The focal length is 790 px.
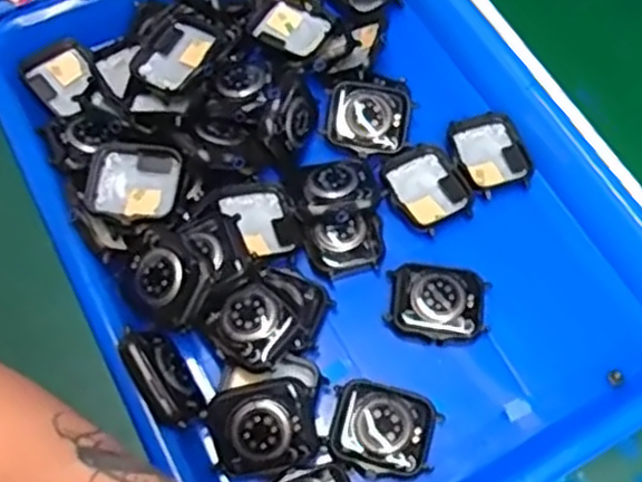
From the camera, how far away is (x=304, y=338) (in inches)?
14.13

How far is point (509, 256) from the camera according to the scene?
1.258ft

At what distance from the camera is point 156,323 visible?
352 mm

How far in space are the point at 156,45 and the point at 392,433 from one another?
0.224 meters

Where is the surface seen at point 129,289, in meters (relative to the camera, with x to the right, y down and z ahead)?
(-0.086, 0.022, 0.360)

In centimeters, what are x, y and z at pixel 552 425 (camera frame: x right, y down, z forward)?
(10.3, 8.2, 34.6)

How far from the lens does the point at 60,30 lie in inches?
16.72

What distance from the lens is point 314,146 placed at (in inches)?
16.35

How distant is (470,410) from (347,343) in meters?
0.064

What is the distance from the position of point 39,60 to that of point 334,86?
0.156 metres

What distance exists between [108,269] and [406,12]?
220mm

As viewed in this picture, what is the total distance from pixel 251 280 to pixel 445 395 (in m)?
0.102

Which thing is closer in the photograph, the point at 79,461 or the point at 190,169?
the point at 79,461

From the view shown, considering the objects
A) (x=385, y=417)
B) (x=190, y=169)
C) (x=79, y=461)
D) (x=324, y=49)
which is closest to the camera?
(x=79, y=461)

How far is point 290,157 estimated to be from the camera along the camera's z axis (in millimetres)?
395

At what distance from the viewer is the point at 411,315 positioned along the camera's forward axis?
0.362 m

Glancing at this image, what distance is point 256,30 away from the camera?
1.418 ft

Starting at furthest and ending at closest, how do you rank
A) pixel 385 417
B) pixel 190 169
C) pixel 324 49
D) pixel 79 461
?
pixel 324 49, pixel 190 169, pixel 385 417, pixel 79 461

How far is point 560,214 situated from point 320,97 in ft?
0.454

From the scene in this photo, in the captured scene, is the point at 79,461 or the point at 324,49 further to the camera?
the point at 324,49

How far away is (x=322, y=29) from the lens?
0.429 meters

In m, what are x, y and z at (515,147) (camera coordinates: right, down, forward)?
(0.103, -0.049, 0.408)

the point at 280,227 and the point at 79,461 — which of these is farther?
the point at 280,227
